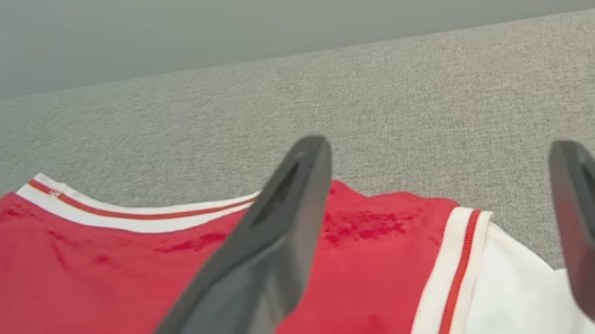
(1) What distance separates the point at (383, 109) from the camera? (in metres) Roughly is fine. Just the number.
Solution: 0.31
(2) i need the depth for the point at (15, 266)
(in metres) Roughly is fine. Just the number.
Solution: 0.28
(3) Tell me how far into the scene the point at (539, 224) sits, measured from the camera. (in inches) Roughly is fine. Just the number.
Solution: 8
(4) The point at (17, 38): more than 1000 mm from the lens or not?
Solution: nope
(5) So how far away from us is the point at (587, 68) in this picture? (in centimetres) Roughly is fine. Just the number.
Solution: 28
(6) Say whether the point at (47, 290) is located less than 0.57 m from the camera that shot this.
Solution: yep
